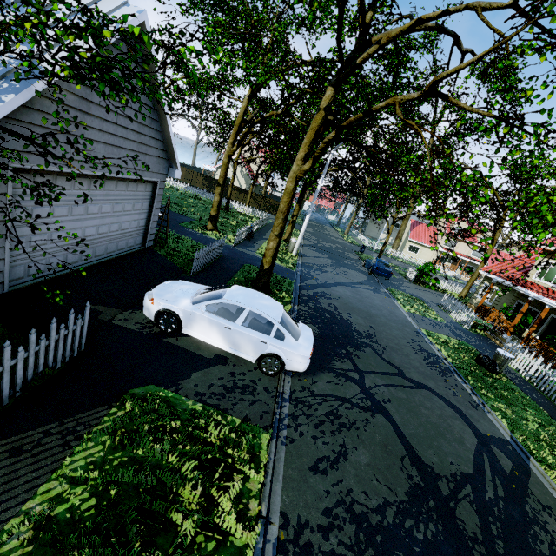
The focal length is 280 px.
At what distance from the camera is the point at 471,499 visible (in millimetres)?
5574

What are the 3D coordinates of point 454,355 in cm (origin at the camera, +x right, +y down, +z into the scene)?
(806, 355, 1268)

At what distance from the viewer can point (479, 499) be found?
5648 mm

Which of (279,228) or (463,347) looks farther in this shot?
(463,347)

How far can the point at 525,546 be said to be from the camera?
197 inches

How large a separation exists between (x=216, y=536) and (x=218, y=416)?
1854 millimetres

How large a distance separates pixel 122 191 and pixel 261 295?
5116mm

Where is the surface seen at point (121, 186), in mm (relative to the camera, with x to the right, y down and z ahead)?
(-4521, -2643, 8016)

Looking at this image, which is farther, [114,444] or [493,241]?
[493,241]

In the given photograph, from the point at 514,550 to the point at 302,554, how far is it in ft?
13.4

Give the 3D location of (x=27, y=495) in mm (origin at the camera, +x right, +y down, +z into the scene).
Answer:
(-2971, 2579, 3295)

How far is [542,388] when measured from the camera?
11.9 metres

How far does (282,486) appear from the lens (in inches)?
180

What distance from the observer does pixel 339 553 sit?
3.93 meters

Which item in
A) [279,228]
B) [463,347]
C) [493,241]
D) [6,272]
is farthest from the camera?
[493,241]

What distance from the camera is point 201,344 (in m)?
7.11

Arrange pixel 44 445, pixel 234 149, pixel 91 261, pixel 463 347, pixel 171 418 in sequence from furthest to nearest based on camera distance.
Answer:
pixel 234 149 → pixel 463 347 → pixel 91 261 → pixel 171 418 → pixel 44 445

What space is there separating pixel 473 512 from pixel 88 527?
21.2 ft

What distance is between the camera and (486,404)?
952 centimetres

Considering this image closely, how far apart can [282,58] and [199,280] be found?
9371mm

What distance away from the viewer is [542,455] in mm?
7621

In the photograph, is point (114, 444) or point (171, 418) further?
point (171, 418)

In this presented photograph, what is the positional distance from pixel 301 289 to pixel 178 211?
1198 centimetres
